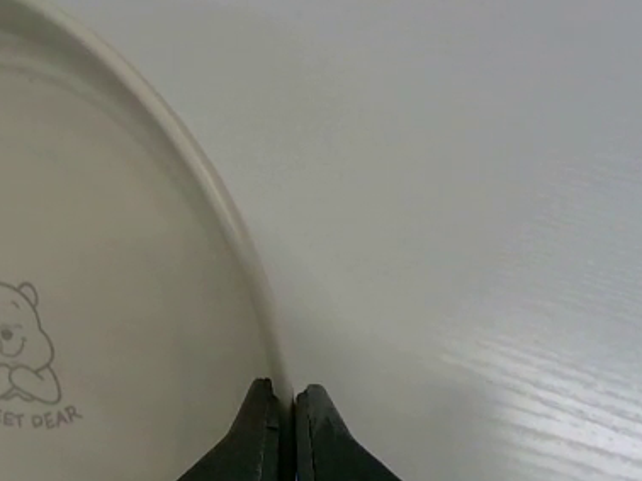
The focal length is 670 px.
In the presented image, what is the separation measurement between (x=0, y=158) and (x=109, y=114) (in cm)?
3.4

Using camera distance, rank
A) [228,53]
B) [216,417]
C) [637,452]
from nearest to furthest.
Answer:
[216,417] < [637,452] < [228,53]

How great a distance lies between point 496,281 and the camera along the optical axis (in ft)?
0.891

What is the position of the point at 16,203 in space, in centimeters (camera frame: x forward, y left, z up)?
(16.9, 7.8, 0.9)

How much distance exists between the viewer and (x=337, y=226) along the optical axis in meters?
0.292

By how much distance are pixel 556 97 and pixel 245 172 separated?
0.449ft

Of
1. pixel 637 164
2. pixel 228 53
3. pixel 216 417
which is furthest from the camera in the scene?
pixel 228 53

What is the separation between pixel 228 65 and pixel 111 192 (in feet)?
0.579

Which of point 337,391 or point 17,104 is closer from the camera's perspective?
point 17,104

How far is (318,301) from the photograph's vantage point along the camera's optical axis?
0.934 feet

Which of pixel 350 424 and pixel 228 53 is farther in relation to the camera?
pixel 228 53

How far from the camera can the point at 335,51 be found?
1.028ft

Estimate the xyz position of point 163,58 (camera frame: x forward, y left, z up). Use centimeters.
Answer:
(33.0, 7.6, 8.8)

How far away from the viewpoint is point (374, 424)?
26.7 cm

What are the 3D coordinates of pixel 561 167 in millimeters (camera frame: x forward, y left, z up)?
(278, -98, 29)

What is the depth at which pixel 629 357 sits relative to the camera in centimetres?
25.4

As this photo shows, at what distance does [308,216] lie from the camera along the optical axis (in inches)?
11.64

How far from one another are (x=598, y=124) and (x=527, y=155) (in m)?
0.030

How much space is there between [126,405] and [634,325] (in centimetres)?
19.2

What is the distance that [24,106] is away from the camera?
0.538 ft

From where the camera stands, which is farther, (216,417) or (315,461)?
(216,417)

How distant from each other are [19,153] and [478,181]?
0.183m

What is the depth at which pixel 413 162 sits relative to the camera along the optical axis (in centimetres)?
29.2
